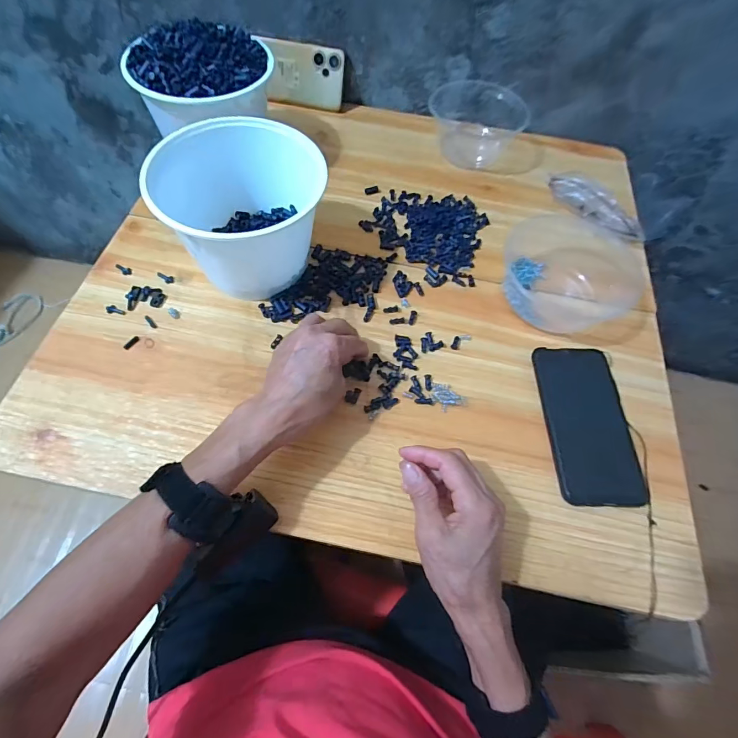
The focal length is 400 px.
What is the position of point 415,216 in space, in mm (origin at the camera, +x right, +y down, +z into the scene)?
(58, -195, 535)

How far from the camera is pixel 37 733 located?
0.660 feet

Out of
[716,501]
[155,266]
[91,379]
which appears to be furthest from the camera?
[716,501]

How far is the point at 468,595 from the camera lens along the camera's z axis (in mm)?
277

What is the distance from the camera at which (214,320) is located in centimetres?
43.5

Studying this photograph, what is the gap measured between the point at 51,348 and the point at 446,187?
0.51 metres

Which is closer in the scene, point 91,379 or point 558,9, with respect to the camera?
point 91,379

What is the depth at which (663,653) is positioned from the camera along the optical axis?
0.66 meters

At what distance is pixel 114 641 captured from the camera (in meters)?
0.24

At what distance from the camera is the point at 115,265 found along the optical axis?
0.46m

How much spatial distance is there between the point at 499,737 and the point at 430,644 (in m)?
0.14

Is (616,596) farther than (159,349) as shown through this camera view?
No

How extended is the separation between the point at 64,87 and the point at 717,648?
1.63 m

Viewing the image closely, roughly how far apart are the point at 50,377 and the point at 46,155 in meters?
0.74

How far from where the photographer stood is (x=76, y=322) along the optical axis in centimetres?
40.4

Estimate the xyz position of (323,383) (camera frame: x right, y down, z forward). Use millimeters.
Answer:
(-39, 13, 331)

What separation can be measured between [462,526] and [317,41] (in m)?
0.68

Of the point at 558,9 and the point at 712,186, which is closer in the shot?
the point at 558,9

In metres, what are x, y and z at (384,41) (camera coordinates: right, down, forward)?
(0.021, -0.468, 0.603)

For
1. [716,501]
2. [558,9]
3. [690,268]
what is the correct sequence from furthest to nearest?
1. [716,501]
2. [690,268]
3. [558,9]

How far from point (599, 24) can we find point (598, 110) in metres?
0.10

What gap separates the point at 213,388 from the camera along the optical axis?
0.40 metres

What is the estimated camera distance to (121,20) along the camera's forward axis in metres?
0.63
